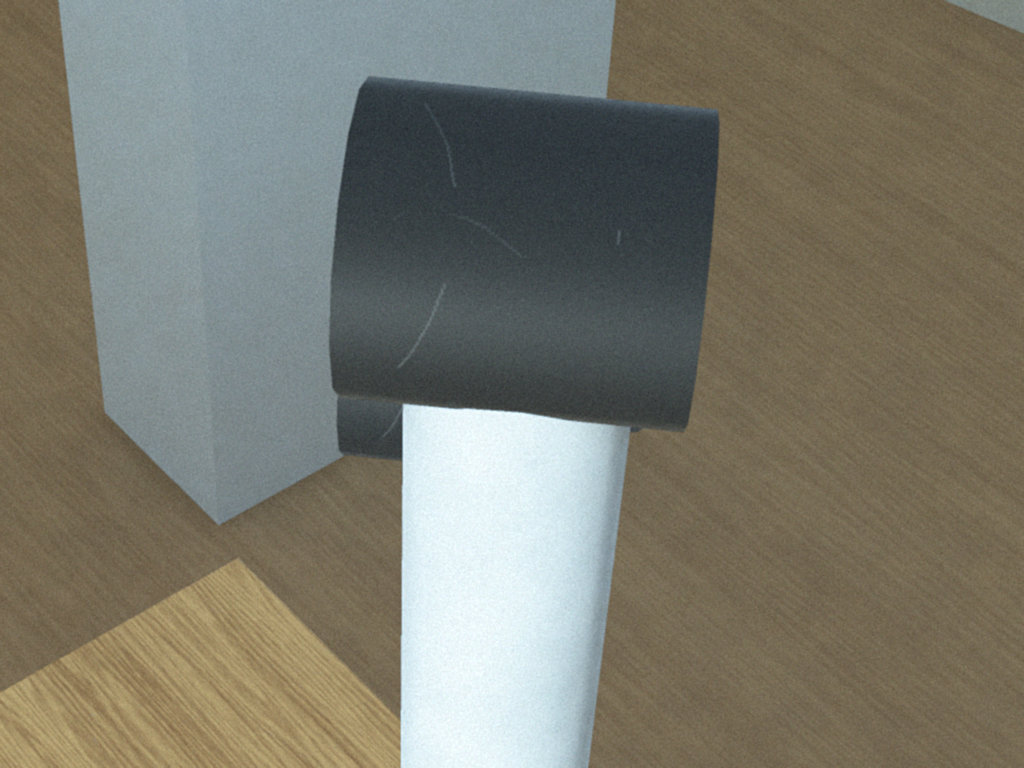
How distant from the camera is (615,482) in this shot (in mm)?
471

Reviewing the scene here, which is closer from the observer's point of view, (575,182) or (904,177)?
(575,182)

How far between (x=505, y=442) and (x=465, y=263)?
0.051 meters

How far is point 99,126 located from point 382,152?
6.358 ft

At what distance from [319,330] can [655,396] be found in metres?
2.035

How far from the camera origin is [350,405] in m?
0.624

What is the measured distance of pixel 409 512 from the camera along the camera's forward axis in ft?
1.579

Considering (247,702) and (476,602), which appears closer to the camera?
(476,602)

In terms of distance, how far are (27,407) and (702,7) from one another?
1295 millimetres

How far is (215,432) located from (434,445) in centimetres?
198.5

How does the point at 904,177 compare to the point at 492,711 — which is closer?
the point at 492,711

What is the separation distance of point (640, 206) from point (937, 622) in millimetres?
2132

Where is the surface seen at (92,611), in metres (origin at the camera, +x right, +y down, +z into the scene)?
(-0.469, 0.254, 2.413)

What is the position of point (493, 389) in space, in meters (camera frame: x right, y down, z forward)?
(-0.004, 0.001, 0.419)

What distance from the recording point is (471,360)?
16.19 inches

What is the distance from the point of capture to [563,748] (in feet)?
1.753

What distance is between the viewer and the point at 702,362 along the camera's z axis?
2.762m

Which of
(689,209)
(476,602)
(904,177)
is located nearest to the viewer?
(689,209)

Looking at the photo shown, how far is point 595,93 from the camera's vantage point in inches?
99.84

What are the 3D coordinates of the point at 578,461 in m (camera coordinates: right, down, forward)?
(0.014, 0.016, 0.449)

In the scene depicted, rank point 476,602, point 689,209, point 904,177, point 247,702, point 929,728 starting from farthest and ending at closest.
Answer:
point 904,177 > point 929,728 > point 247,702 > point 476,602 > point 689,209

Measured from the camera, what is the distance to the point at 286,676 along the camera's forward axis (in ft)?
4.128

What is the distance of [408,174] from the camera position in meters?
0.406
